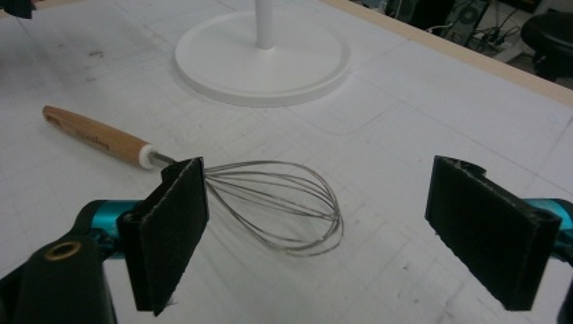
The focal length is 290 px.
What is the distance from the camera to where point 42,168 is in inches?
9.10

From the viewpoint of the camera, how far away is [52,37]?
374mm

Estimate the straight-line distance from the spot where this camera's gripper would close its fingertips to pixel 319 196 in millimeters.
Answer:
112

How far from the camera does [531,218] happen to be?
0.204 feet

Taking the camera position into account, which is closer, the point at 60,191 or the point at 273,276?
the point at 273,276

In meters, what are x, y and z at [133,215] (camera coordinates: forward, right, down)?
(0.066, -0.034, 0.012)

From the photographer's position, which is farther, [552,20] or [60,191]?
[552,20]

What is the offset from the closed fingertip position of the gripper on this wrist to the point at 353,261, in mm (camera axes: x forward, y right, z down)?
(76, 34, 58)

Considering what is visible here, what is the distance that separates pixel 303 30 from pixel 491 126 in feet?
0.804

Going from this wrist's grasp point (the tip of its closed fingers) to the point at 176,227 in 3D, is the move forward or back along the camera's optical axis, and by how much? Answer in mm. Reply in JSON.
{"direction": "back", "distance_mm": 34}

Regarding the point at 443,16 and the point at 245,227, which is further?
the point at 443,16

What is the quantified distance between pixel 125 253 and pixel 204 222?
0.035m

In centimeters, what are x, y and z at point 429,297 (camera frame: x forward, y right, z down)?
(17.5, 8.6, 8.2)

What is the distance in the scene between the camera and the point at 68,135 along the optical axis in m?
0.256

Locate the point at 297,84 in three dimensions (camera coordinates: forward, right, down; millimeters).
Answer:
(299, 12, -79)

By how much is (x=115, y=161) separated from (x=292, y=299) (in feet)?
0.581

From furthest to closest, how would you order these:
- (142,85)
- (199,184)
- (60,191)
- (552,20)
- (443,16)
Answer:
(443,16), (552,20), (142,85), (60,191), (199,184)

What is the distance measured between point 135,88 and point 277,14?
226mm

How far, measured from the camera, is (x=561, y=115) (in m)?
0.296

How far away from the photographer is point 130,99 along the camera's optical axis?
0.961ft

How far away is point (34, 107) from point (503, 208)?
36.7cm

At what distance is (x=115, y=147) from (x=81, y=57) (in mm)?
193

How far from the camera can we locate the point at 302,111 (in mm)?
287

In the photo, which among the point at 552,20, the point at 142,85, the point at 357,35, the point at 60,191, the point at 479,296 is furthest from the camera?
the point at 552,20

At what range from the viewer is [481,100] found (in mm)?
309

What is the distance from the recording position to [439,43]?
0.397 metres

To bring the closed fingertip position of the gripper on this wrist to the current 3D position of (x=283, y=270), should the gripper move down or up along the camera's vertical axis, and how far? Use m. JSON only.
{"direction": "down", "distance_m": 0.062}
